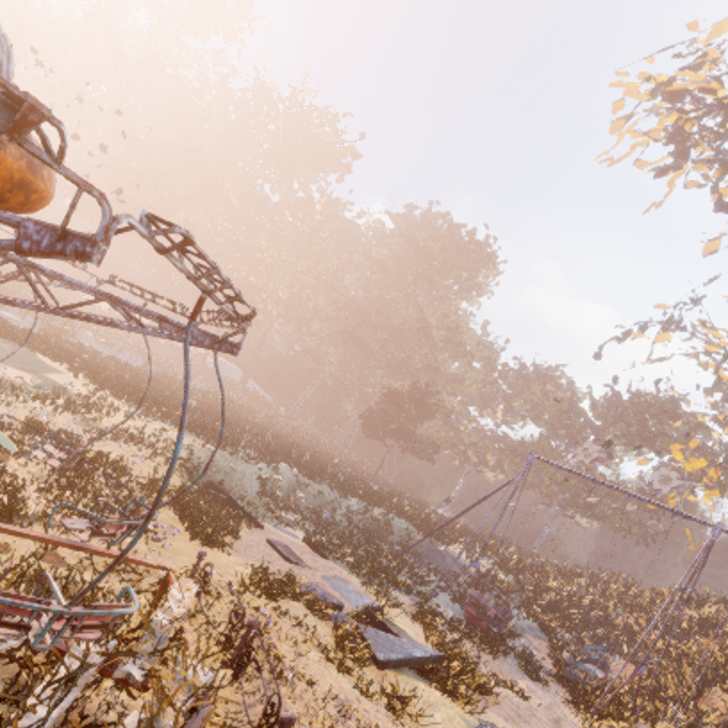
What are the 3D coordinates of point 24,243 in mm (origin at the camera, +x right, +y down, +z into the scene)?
(-1548, -540, 2485)

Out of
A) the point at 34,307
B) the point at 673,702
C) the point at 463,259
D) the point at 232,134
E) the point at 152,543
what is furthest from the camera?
the point at 232,134

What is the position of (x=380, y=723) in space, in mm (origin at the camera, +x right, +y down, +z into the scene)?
(228, 5138, 7658)

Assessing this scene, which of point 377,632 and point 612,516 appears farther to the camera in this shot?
point 612,516

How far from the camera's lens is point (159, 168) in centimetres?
5750

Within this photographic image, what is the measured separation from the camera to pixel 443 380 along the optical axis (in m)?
62.0

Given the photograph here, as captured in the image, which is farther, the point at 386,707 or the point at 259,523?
the point at 259,523

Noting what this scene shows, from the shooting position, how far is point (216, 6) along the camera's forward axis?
63.3 m

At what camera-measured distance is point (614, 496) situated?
53.0 meters

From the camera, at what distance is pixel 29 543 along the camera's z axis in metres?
7.43

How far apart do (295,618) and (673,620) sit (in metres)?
25.9

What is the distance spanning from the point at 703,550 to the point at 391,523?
14180 mm

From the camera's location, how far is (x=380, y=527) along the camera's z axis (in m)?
26.2

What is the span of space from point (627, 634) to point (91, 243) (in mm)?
32077

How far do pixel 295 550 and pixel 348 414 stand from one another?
53986 millimetres

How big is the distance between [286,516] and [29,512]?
12.9 m

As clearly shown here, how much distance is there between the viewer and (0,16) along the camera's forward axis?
44628mm

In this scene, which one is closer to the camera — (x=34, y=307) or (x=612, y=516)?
(x=34, y=307)

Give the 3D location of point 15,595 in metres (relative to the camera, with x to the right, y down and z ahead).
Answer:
(-2.19, 1.45, 3.17)

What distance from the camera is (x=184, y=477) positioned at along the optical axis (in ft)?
52.1

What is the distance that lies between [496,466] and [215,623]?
5987cm

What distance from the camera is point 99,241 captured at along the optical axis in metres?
2.38

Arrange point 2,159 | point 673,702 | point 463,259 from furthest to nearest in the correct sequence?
point 463,259 → point 673,702 → point 2,159
